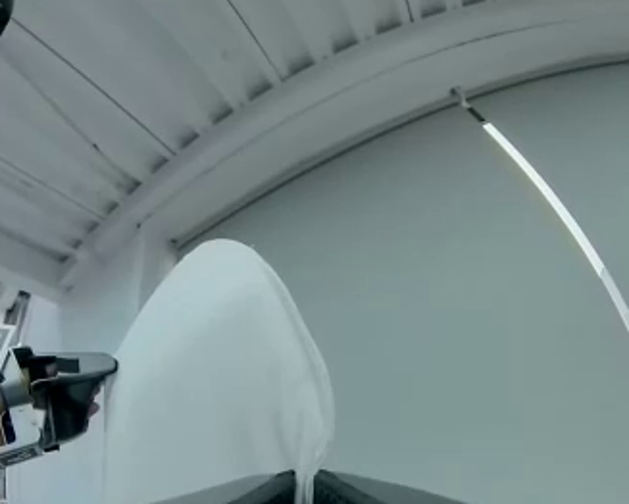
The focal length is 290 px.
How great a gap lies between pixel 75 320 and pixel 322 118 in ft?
6.189

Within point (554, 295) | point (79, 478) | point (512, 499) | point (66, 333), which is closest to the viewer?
point (512, 499)

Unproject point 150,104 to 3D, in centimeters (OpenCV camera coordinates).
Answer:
(-79.5, -77.8, 136.1)

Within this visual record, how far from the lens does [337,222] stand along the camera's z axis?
4.006 feet

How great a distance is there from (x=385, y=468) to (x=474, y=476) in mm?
254

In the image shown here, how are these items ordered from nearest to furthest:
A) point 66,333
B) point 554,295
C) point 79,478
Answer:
point 554,295 < point 79,478 < point 66,333

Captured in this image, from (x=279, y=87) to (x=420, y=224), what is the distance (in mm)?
981

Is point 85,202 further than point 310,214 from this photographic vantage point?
Yes

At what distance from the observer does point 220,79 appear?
1.374 metres

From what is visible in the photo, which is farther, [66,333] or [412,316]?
[66,333]

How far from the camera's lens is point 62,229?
5.562 feet

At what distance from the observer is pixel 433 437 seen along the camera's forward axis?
0.663 m

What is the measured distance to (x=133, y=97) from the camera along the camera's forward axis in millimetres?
1301

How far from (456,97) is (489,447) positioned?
4.711 feet

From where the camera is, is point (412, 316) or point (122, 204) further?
point (122, 204)

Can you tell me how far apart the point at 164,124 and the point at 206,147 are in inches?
11.07

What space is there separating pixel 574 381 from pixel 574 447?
179mm

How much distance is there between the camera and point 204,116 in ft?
4.898

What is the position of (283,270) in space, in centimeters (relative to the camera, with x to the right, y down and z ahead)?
(-12.8, 7.3, 121.3)

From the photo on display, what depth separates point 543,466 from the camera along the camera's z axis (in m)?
0.500

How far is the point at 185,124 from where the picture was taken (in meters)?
1.493

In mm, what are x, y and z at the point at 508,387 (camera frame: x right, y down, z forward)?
(547, 342, 654)

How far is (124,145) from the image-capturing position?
4.800 ft
